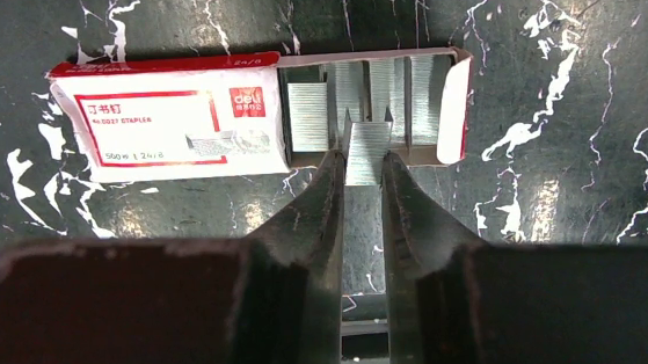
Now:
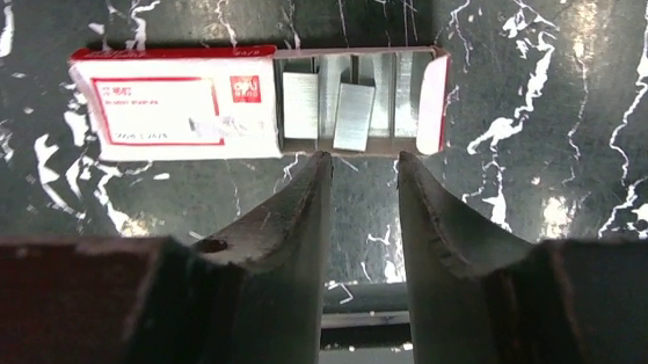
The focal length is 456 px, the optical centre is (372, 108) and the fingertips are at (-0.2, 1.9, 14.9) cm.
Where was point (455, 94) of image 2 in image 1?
[470, 99]
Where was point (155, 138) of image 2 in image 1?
[150, 158]
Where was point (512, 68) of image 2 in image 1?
[533, 70]
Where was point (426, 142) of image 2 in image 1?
[447, 150]
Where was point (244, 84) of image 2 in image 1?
[245, 96]
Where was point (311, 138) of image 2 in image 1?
[321, 151]
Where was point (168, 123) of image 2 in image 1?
[163, 141]
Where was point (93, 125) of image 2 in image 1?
[79, 146]
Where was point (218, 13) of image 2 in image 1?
[207, 13]
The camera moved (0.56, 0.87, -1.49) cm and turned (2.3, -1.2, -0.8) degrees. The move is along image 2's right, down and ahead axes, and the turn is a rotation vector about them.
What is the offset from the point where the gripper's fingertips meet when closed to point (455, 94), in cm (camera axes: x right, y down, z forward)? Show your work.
Match in image 1: (470, 99)
Lens distortion: small
With the camera's turn undone = (470, 99) rotated by (-2.3, 1.2, 0.8) degrees = (480, 119)
Disparity in x = 480 - 455 = 25 px
Pixels from centre = 480 - 372 = 108 px
Depth = (focal length * move right - pixels from centre * move ahead) / disparity = (456 * 0.56 - 108 * (-1.49)) / 25 = (255.36 - (-160.92)) / 25 = 416.28 / 25 = 16.7 cm
Right of the camera = (x - centre x) * depth / focal length = (455 - 372) * 16.7 / 456 = 3.0 cm
Down from the camera = (y - centre y) * depth / focal length = (94 - 108) * 16.7 / 456 = -0.5 cm
Offset = (right, down, depth) - fingertips = (3.0, -0.5, 16.7) - (-0.2, 1.9, 14.9) = (3.2, -2.4, 1.8) cm
Between the fingers? no
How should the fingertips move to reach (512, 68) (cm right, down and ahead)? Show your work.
Match in image 1: (533, 70)
Lens distortion: small
With the camera's turn undone = (533, 70) rotated by (-2.3, 1.2, 0.8) degrees = (544, 90)
Disparity in x = 544 - 512 = 32 px
Pixels from centre = 544 - 372 = 172 px
Depth = (focal length * move right - pixels from centre * move ahead) / disparity = (456 * 0.56 - 172 * (-1.49)) / 32 = (255.36 - (-256.28)) / 32 = 511.64 / 32 = 16.0 cm
Right of the camera = (x - centre x) * depth / focal length = (512 - 372) * 16.0 / 456 = 4.9 cm
Down from the camera = (y - centre y) * depth / focal length = (68 - 108) * 16.0 / 456 = -1.4 cm
Offset = (right, down, depth) - fingertips = (4.9, -1.4, 16.0) - (-0.2, 1.9, 14.9) = (5.1, -3.3, 1.1) cm
Between the fingers? no
